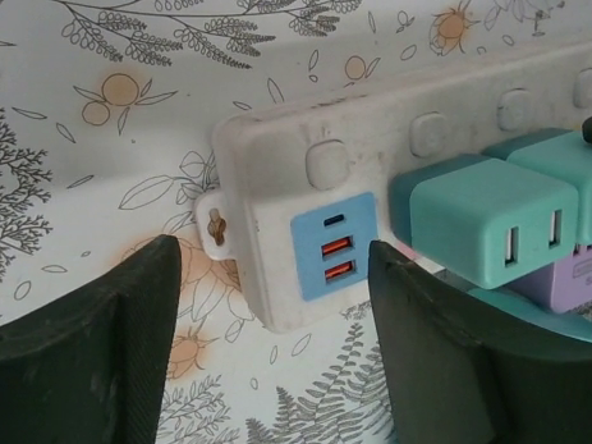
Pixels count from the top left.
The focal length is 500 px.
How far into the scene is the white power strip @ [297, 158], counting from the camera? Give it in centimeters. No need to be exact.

~16 centimeters

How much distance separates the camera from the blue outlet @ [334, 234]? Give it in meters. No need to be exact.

~0.18 meters

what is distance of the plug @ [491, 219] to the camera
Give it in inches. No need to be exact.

~6 inches

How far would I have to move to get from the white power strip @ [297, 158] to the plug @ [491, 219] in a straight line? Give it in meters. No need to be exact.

~0.06 meters

